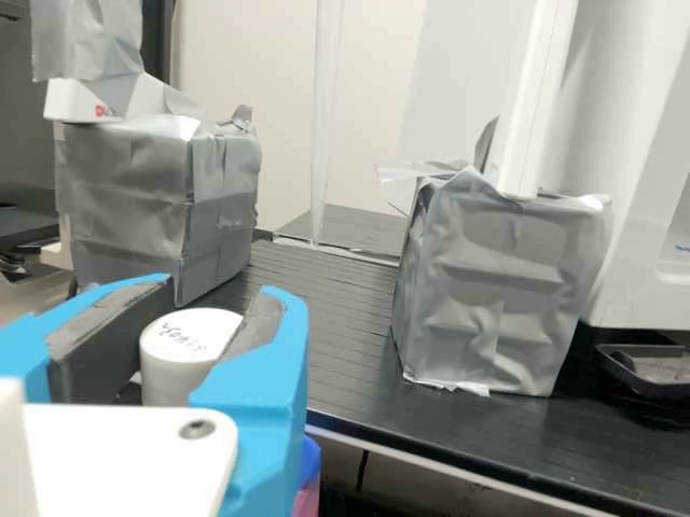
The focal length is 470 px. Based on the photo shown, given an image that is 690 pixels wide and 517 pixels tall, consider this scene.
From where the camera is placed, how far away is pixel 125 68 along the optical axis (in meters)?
0.30

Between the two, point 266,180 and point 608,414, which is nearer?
point 608,414

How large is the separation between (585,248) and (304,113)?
39.10 inches

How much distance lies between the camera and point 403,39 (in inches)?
41.20

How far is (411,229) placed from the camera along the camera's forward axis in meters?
0.30

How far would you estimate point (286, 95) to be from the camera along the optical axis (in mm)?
1145

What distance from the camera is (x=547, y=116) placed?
0.23m

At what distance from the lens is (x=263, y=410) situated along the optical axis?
0.243 ft

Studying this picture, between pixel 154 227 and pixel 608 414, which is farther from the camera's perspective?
pixel 154 227

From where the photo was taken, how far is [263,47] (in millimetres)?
1129

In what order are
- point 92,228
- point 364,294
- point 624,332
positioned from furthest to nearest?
point 364,294 > point 92,228 > point 624,332

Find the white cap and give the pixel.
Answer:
(180,361)

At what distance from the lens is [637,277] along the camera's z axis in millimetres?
272

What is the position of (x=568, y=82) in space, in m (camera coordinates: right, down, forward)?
(0.142, -0.114, 0.306)

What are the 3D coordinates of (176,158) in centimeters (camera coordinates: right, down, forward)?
(-10.3, -6.0, 28.3)

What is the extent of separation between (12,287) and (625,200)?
16.66 inches

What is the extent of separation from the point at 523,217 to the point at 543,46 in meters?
0.08

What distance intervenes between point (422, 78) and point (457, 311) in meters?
0.36
